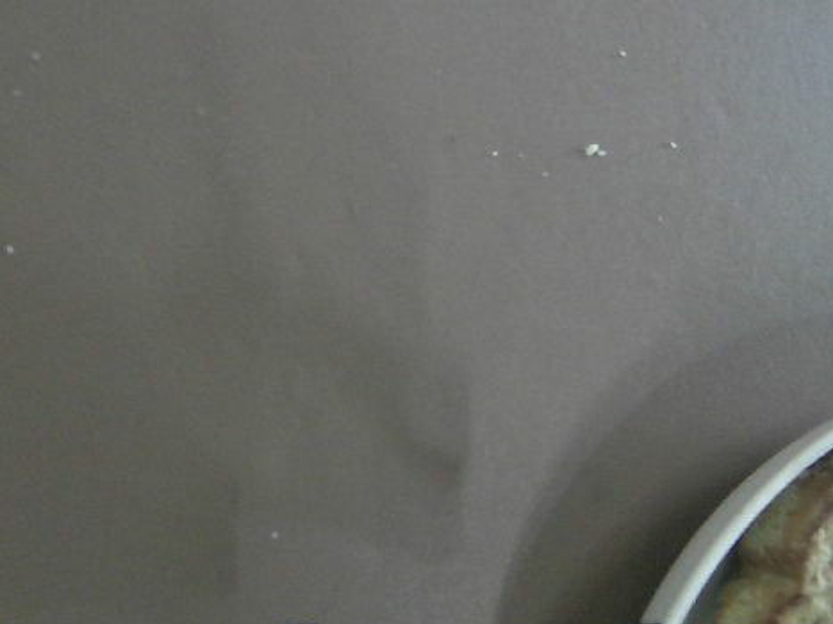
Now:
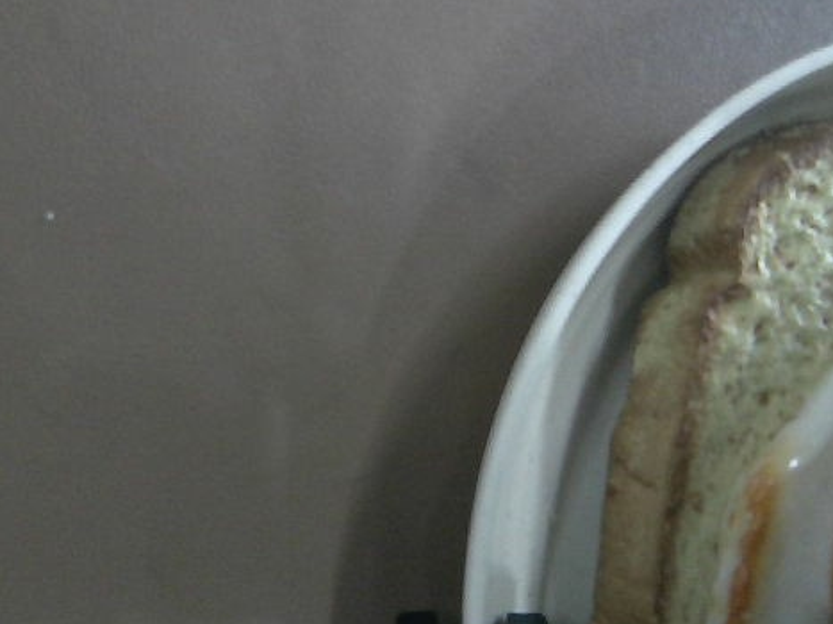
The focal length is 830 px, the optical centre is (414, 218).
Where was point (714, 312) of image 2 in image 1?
[782, 617]
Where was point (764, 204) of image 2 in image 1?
[822, 529]
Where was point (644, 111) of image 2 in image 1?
[722, 420]
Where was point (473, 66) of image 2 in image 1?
[593, 395]
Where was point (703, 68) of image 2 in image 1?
[768, 383]
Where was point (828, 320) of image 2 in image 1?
out of view
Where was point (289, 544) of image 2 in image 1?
out of view
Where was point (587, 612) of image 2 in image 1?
out of view
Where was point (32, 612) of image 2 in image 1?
out of view
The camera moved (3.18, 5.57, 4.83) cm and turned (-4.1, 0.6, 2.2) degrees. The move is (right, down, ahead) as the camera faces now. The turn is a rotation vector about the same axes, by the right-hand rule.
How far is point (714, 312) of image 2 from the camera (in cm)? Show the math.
Match in image 1: (782, 617)
Lens distortion: small
Without the rotation = (782, 617) rotated by (4.1, -0.6, -2.2) degrees = (774, 531)
Shift in y = 531 - 312 = 219 px
Pixels from centre = 531 - 218 = 313 px
Depth = (focal length * move down - pixels from centre * move ahead) / shift = (830 * 5.57 - 313 * 4.83) / 219 = (4623.1 - 1511.79) / 219 = 3111.31 / 219 = 14.2 cm
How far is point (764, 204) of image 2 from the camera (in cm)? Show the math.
Match in image 1: (822, 529)
Lens distortion: small
Without the rotation = (822, 529) rotated by (4.1, -0.6, -2.2) degrees = (812, 446)
Shift in y = 446 - 204 = 242 px
Pixels from centre = 446 - 218 = 228 px
Depth = (focal length * move down - pixels from centre * move ahead) / shift = (830 * 5.57 - 228 * 4.83) / 242 = (4623.1 - 1101.24) / 242 = 3521.86 / 242 = 14.6 cm
